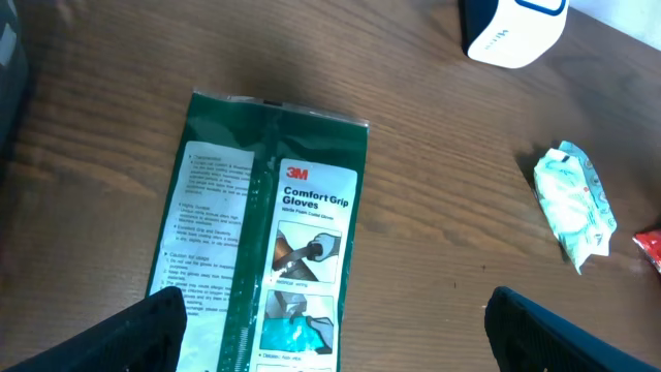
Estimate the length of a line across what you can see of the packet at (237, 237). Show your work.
Real size ≈ 13.3 cm
Endpoints: (160, 227), (350, 252)
Size in the image = √((350 − 160)² + (252 − 227)²) = 192 px
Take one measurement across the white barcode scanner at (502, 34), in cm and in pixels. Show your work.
Real size ≈ 9.4 cm
Endpoints: (466, 34), (561, 34)
Size in the image = 561 − 466 = 95 px
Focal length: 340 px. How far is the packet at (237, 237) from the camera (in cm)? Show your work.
Depth = focal length × real size / size in the image = 340 × 13.3 / 192 = 23.6 cm
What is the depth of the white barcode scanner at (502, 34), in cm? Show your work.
Depth = focal length × real size / size in the image = 340 × 9.4 / 95 = 33.6 cm
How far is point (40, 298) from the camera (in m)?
0.20
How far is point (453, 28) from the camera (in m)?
0.37
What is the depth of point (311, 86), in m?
0.29
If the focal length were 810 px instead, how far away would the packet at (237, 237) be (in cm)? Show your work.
Depth = focal length × real size / size in the image = 810 × 13.3 / 192 = 56.1 cm
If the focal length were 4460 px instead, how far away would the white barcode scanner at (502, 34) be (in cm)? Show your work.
Depth = focal length × real size / size in the image = 4460 × 9.4 / 95 = 441.3 cm
